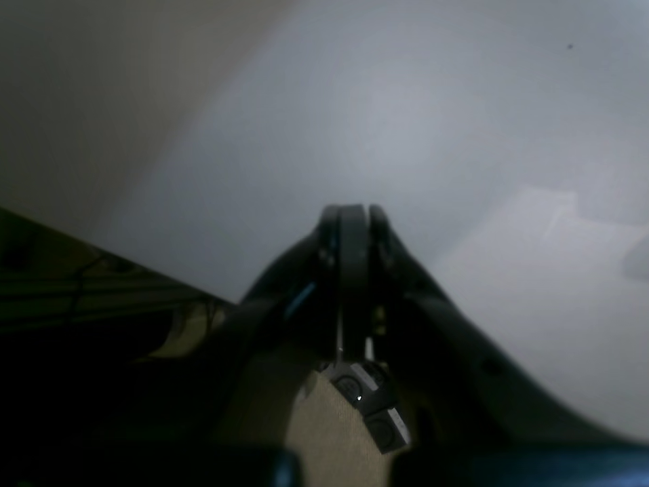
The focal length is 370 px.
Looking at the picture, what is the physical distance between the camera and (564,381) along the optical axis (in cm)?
14.8

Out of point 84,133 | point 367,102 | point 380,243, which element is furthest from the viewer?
point 84,133

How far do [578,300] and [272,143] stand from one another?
0.545ft

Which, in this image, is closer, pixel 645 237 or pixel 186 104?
pixel 645 237

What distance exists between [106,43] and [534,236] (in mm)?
281

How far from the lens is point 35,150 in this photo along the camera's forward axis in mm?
255

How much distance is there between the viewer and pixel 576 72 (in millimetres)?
158

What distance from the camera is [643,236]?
0.473 ft

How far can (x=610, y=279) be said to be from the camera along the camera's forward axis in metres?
0.146

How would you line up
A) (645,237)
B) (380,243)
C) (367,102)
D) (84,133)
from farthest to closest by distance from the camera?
(84,133)
(367,102)
(645,237)
(380,243)

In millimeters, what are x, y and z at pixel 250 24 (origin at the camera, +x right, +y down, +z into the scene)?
(-42, -125, 215)

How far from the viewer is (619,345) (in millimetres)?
143

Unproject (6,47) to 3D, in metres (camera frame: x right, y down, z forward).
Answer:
(-0.225, -0.139, 0.274)

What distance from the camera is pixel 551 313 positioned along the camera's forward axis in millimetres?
152

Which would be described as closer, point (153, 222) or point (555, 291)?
point (555, 291)

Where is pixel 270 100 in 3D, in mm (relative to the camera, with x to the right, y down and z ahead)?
(-29, -79, 206)

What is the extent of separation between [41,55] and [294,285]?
0.961 feet

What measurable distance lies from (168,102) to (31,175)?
0.358 ft

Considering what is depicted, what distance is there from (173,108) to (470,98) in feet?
0.554

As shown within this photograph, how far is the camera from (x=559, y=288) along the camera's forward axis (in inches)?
5.99

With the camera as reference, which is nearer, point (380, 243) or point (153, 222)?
point (380, 243)

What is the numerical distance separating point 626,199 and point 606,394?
82 millimetres

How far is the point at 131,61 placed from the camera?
0.240 meters
